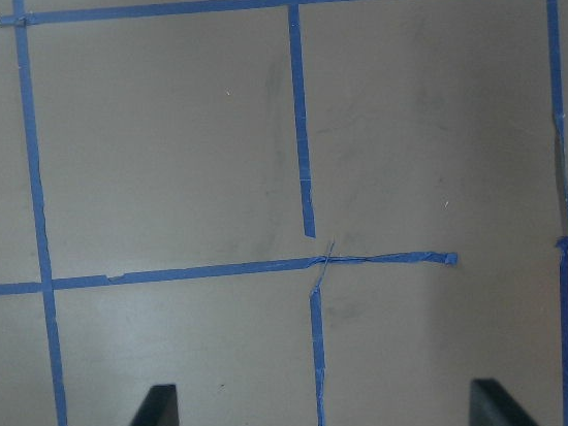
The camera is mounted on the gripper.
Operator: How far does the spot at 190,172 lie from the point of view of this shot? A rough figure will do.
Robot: 435 millimeters.
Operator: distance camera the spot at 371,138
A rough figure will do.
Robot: About 438 millimeters.
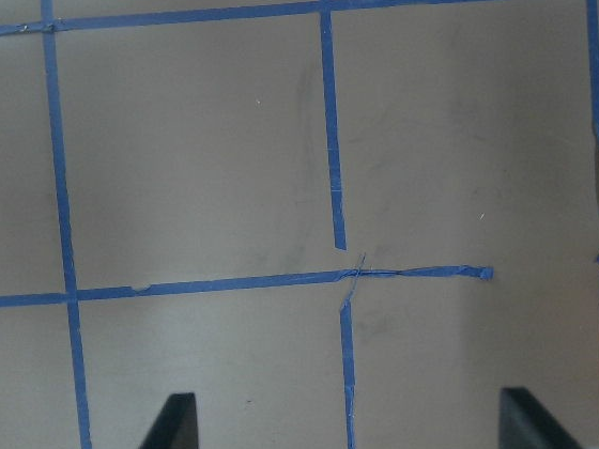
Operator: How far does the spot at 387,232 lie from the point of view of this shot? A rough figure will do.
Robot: 443 millimeters.
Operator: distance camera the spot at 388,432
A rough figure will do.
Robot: About 455 millimeters.
